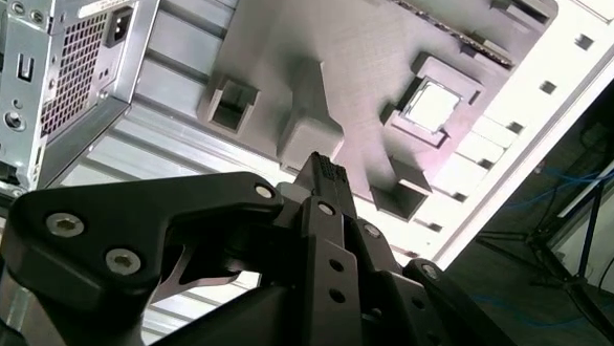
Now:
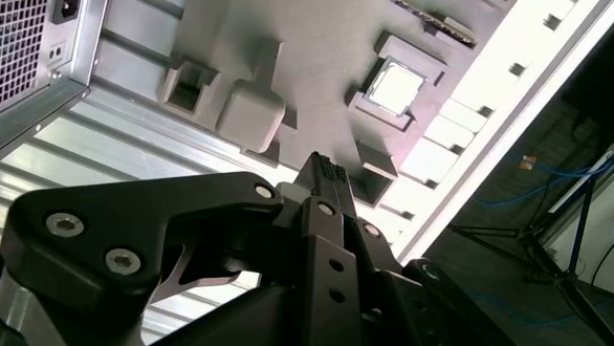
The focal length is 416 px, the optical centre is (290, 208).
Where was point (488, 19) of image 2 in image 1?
[524, 40]
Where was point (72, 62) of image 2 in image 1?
[116, 81]
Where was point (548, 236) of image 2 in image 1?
[556, 239]
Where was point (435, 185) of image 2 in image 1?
[464, 198]
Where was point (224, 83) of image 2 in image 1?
[264, 101]
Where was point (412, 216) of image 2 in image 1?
[440, 228]
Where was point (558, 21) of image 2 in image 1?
[591, 41]
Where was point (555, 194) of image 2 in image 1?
[563, 198]
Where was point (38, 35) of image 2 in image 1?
[93, 59]
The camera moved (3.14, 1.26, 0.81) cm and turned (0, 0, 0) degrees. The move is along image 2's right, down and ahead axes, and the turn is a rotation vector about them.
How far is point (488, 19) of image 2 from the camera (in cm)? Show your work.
Match in image 1: (524, 40)
Lens distortion: small
Corrected for the turn = (524, 40) rotated by (0, 0, 0) degrees = (524, 40)
Disparity in x = 524 − 488 = 36 px
Pixels from centre = 524 − 290 = 234 px
Depth = (focal length × move right − pixels from centre × move ahead) / disparity = (416 × 3.14 − 234 × 0.81) / 36 = (1306.24 − 189.54) / 36 = 1116.7 / 36 = 31.0 cm
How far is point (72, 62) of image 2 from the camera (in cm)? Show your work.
Match in image 1: (116, 81)
Lens distortion: small
Corrected for the turn = (116, 81) rotated by (0, 0, 0) degrees = (116, 81)
Disparity in x = 116 − 72 = 44 px
Pixels from centre = 116 − 290 = -174 px
Depth = (focal length × move right − pixels from centre × move ahead) / disparity = (416 × 3.14 − (-174) × 0.81) / 44 = (1306.24 − (-140.94)) / 44 = 1447.18 / 44 = 32.9 cm
